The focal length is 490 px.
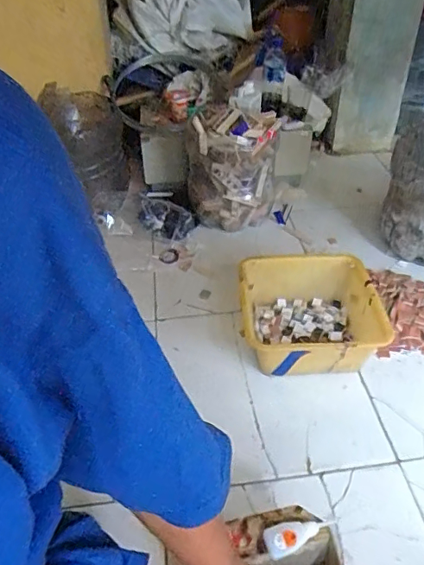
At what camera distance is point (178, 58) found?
1.456m

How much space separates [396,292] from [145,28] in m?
1.064

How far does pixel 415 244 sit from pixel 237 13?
876 millimetres

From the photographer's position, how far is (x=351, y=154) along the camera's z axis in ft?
5.399

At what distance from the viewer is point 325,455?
859 mm

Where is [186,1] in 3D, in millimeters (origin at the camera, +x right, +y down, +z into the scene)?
(-75, -817, 1393)

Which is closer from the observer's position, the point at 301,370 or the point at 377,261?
the point at 301,370

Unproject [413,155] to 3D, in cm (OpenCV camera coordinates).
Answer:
(44.3, -28.1, 105.9)

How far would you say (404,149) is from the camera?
106.9 cm

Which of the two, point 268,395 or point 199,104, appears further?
point 199,104

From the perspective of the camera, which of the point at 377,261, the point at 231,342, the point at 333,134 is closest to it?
the point at 231,342

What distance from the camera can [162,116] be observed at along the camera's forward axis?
4.512ft

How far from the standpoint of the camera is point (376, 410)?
913 mm

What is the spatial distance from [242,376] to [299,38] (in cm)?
120.0

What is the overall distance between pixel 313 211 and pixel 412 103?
2.296ft

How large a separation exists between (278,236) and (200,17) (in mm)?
704

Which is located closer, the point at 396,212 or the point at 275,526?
the point at 275,526

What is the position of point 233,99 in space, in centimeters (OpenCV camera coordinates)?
(5.8, -48.5, 128.0)

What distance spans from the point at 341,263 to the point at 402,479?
43.9cm

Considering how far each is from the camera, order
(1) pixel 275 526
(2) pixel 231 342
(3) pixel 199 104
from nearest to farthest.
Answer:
(1) pixel 275 526 < (2) pixel 231 342 < (3) pixel 199 104

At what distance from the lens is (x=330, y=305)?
107.8 cm

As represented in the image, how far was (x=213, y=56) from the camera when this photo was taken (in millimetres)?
1490

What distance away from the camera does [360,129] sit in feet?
5.308
